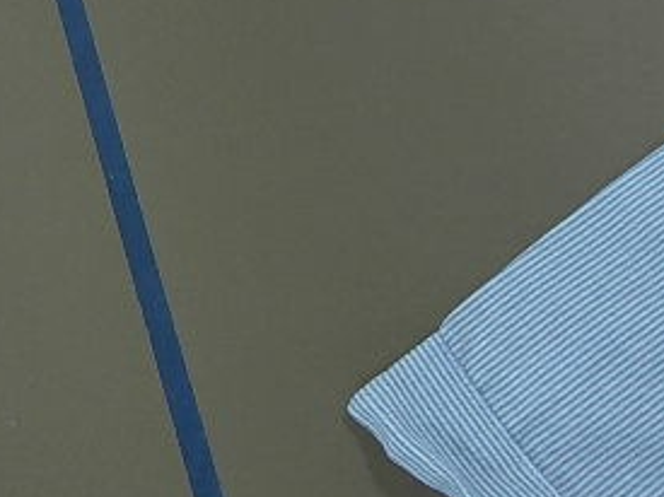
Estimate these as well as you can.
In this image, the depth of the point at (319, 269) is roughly 41.8 centimetres.
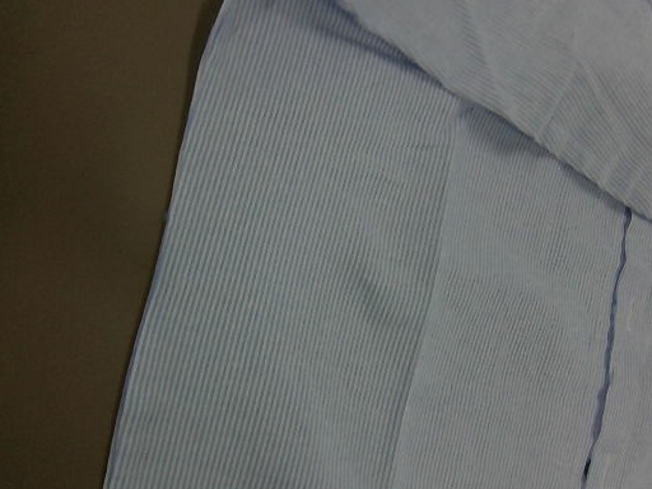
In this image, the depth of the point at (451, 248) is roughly 29.6 centimetres.
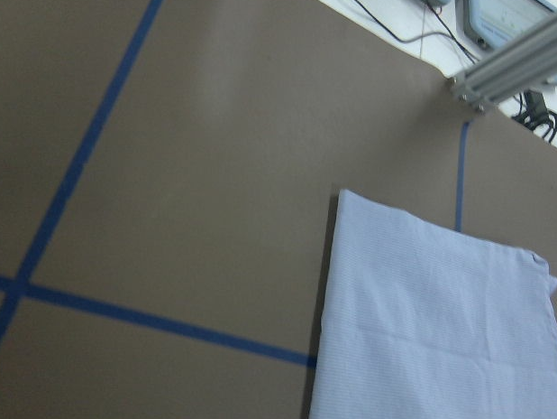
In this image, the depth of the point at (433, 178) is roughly 49.5 centimetres.
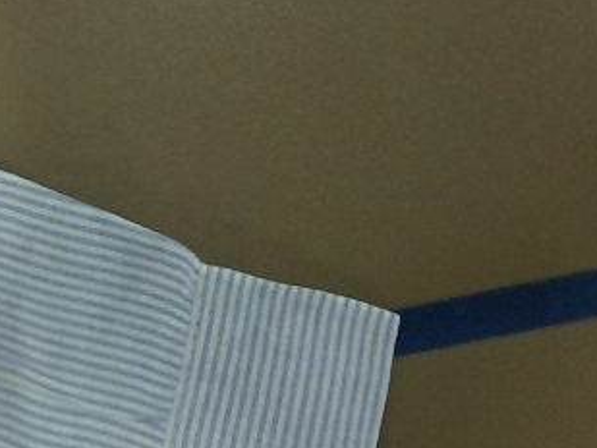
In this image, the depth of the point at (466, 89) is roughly 20.1 centimetres.
